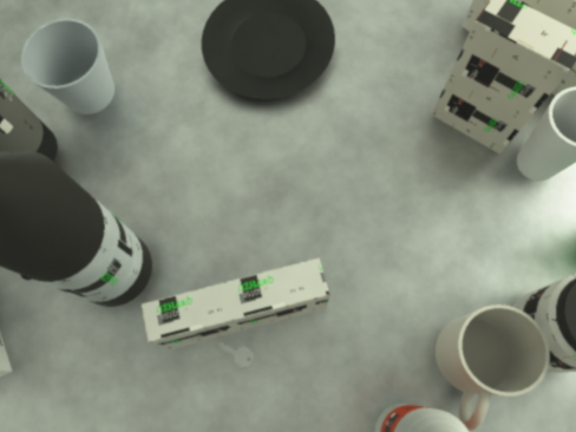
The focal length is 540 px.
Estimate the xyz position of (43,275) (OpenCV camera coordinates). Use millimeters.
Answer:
(-197, 48, 435)

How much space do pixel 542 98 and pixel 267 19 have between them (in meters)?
0.357

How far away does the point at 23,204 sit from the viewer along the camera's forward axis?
366mm

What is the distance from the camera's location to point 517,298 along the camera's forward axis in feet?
1.958

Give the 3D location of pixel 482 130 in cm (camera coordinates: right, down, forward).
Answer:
(22.2, -9.8, 62.7)

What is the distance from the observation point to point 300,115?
670mm

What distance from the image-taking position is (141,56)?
2.304ft

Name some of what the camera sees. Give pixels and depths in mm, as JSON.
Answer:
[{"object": "mug", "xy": [491, 357], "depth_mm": 576}, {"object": "bottle", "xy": [37, 222], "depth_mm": 377}]

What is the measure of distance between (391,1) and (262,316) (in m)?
0.451

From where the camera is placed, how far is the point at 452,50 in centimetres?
69.0

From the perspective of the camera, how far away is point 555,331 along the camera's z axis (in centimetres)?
47.9

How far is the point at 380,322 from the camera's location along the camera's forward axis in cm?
59.3

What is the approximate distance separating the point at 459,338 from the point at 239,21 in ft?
1.552

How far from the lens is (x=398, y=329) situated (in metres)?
0.590
